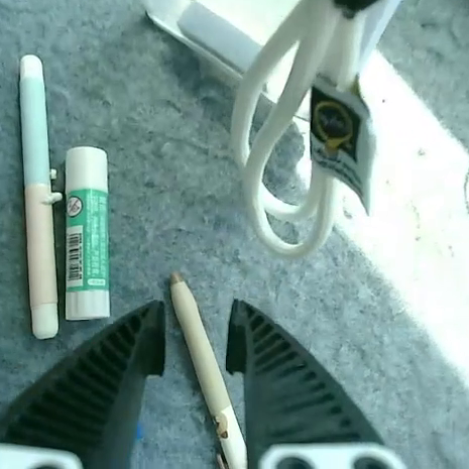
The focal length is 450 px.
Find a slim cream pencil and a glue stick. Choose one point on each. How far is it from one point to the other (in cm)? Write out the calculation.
Slim cream pencil: at (206, 372), depth: about 21.2 cm
Glue stick: at (87, 232), depth: about 20.4 cm
Gap in the image plane: about 8.5 cm
Depth gap = 21.2 - 20.4 = 0.8 cm
Total distance = sqrt(gap in the image plane^2 + depth gap^2) = sqrt(8.5^2 + 0.8^2) = 8.5 cm
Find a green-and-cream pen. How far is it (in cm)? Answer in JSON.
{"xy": [39, 187], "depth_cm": 21.3}
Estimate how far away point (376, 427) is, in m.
0.228
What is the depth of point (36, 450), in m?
0.073
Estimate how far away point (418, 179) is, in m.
0.266
